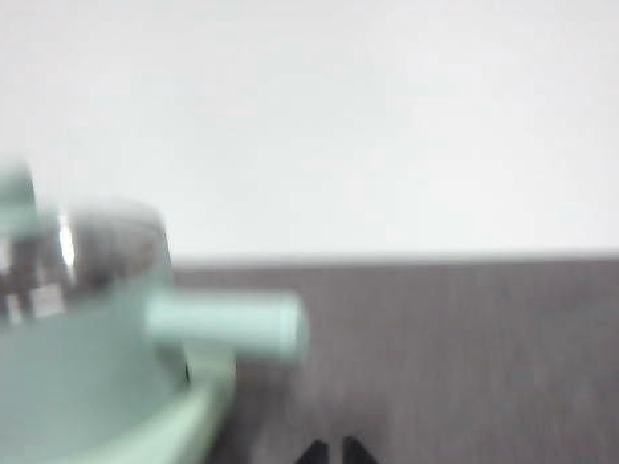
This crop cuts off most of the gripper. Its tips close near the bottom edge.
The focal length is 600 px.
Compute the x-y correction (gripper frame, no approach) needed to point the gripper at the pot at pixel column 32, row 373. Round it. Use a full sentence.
In the gripper's frame, pointing the fingers straight at the pot at pixel column 32, row 373 calls for a shift of 14 cm to the left and 5 cm down.
